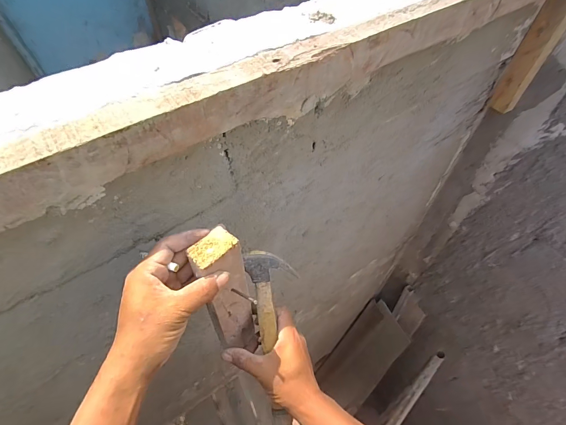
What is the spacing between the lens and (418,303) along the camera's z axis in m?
1.537

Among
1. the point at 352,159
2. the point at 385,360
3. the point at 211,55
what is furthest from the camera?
the point at 385,360

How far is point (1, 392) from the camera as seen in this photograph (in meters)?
0.501

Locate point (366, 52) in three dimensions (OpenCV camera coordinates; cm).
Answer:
(10.2, -19.6, 39.7)

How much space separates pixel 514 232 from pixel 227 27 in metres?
0.990

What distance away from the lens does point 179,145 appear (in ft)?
1.113

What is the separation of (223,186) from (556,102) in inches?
30.16

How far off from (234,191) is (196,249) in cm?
17.2

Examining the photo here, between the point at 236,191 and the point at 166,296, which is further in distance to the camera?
the point at 236,191

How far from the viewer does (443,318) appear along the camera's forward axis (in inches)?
56.93

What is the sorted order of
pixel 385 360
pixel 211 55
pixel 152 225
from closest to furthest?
pixel 211 55, pixel 152 225, pixel 385 360

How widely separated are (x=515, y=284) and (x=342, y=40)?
1.043 m

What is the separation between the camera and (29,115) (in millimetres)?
305

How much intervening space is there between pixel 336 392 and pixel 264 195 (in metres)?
2.321

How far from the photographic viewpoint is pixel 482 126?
0.898m

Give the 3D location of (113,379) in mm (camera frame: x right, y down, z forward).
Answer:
(-148, 146, 285)

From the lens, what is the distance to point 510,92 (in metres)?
0.758

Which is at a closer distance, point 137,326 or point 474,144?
point 137,326

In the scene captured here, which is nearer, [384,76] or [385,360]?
[384,76]

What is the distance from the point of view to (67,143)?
0.905 feet

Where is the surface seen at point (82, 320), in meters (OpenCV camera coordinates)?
(-0.290, 0.156, 0.471)

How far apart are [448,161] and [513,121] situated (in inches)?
7.68

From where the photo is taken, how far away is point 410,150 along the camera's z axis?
2.488 ft
